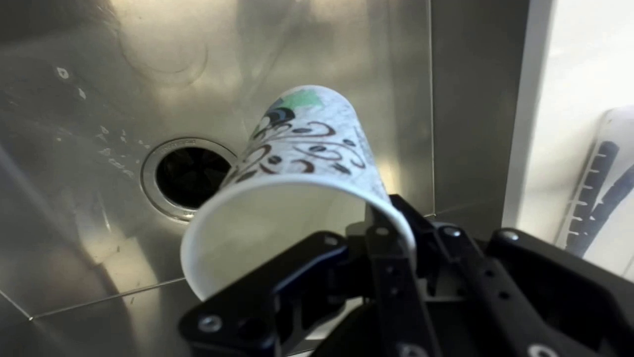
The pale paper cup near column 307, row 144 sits 14 centimeters from the camera.
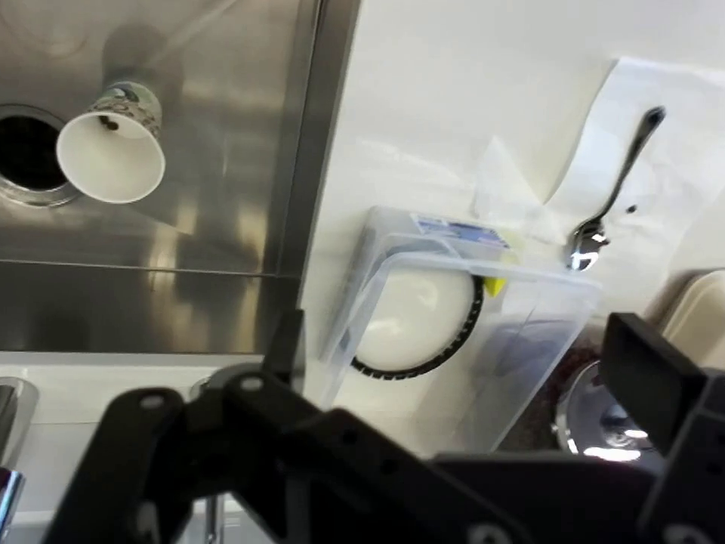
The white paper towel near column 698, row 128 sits 51 centimeters from the camera.
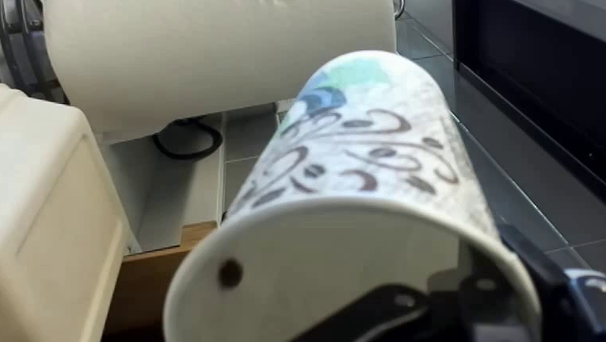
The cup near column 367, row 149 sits 14 centimeters from the camera.
